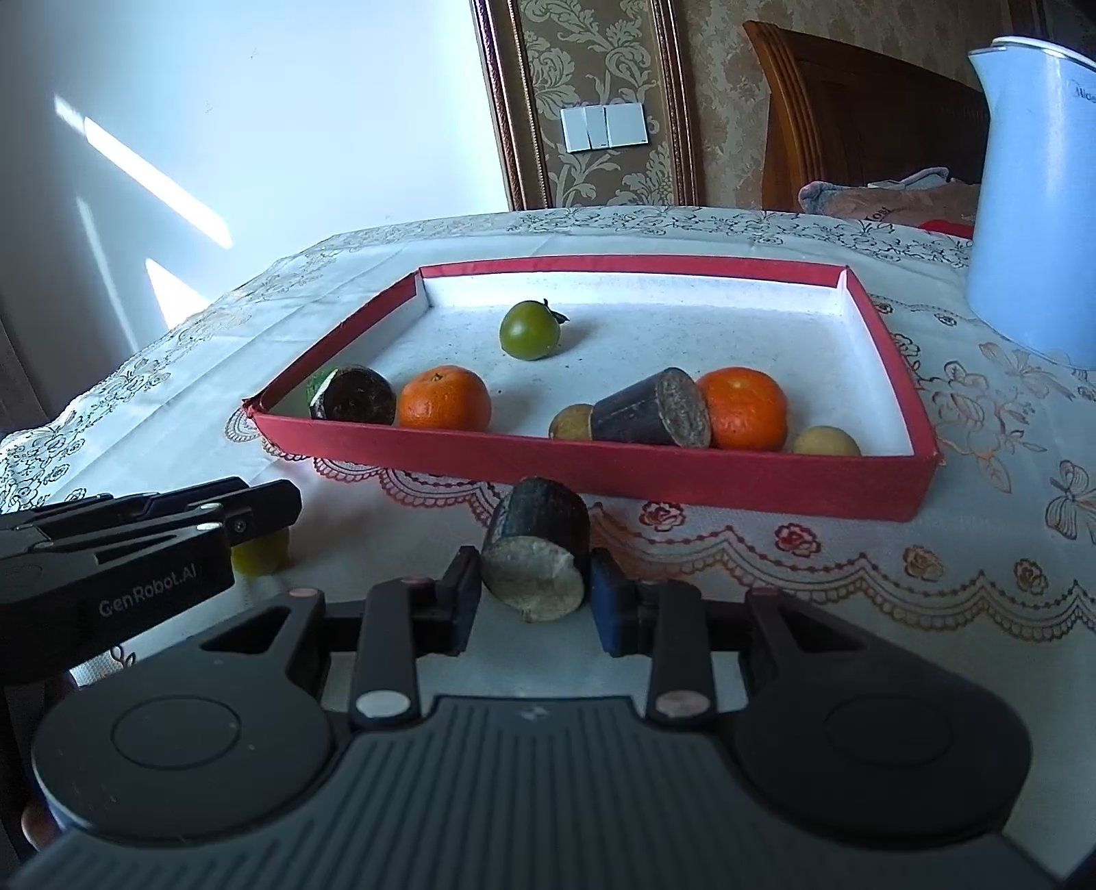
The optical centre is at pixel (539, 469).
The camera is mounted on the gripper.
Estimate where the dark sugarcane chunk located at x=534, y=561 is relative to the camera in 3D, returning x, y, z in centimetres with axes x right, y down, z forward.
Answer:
(0.1, 3.4, 13.1)
